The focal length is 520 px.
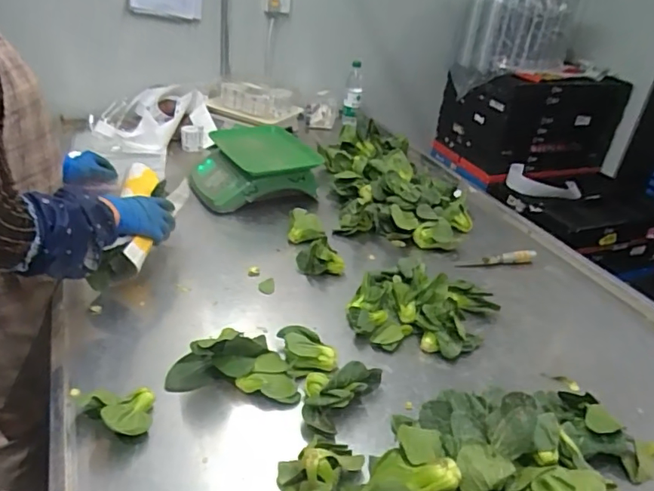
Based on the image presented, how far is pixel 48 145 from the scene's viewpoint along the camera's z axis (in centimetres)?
81.2

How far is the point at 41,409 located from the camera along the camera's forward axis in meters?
0.962

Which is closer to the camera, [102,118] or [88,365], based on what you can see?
[88,365]

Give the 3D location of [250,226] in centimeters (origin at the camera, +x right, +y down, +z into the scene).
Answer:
(-18.1, -4.5, 121.4)

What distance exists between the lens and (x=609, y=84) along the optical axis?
79.67 inches

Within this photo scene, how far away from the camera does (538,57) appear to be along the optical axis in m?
2.020

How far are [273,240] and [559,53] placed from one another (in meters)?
1.541

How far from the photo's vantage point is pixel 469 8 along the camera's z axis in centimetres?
199.4

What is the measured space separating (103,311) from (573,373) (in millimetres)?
811

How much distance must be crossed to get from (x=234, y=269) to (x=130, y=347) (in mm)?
283

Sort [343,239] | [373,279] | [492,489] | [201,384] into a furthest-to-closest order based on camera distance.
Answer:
[343,239], [373,279], [201,384], [492,489]

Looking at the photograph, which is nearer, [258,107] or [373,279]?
[373,279]

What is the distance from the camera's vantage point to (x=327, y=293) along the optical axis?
101.6cm

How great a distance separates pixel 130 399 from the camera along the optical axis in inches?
27.40

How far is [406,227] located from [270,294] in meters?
0.386

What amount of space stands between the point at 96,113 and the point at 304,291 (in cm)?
98.8

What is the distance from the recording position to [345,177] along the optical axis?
1.382 metres

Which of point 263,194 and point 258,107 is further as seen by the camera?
point 258,107

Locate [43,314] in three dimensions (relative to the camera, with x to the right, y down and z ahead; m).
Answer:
(-0.483, 0.117, 0.871)

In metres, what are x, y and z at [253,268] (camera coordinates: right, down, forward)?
(-0.146, 0.046, 1.028)

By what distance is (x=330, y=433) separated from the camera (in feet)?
2.297

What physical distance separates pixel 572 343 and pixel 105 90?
55.49 inches

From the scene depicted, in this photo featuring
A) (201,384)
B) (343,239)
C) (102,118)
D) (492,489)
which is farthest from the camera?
(102,118)
